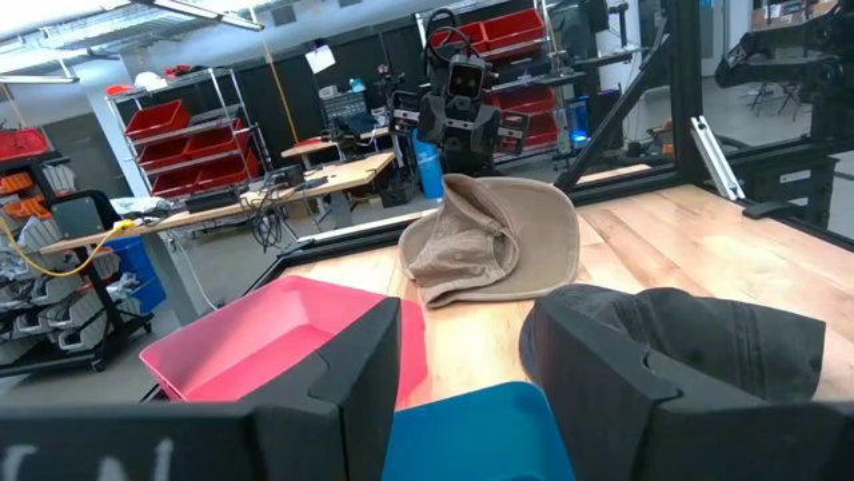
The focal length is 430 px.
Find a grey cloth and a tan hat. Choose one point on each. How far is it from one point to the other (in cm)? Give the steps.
Grey cloth: pixel (751, 345), depth ≈ 28.3 cm
Tan hat: pixel (490, 249), depth ≈ 53.8 cm
Difference in the image plane ≈ 15.2 cm
Depth difference = 53.8 - 28.3 = 25.5 cm
Total distance = sqrt(difference in the image plane^2 + depth difference^2) = sqrt(15.2^2 + 25.5^2) = 29.7 cm
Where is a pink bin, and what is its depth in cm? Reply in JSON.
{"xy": [227, 353], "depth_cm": 50.6}
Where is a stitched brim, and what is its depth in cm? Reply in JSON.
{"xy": [538, 206], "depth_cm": 53.1}
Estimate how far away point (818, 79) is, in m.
0.68
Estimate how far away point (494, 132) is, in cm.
55.9
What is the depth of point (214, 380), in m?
0.50
